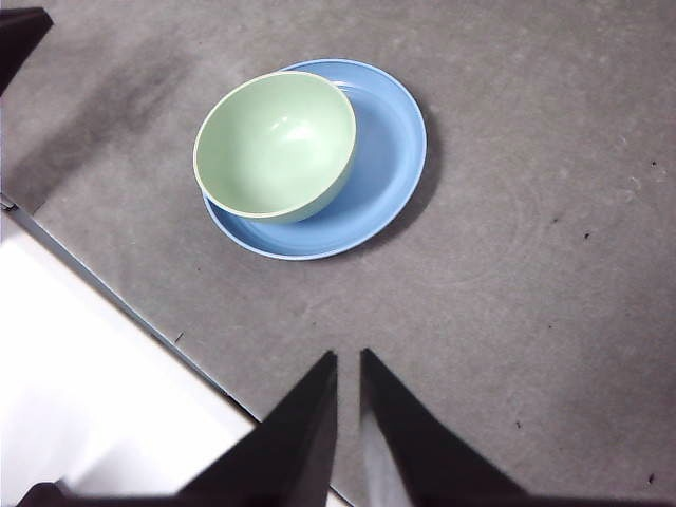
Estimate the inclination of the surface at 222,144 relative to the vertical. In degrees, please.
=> Approximately 22 degrees
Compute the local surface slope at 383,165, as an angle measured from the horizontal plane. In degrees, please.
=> Approximately 3 degrees
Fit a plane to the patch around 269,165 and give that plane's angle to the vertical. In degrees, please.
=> Approximately 79 degrees
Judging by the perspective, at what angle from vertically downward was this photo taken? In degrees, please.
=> Approximately 25 degrees
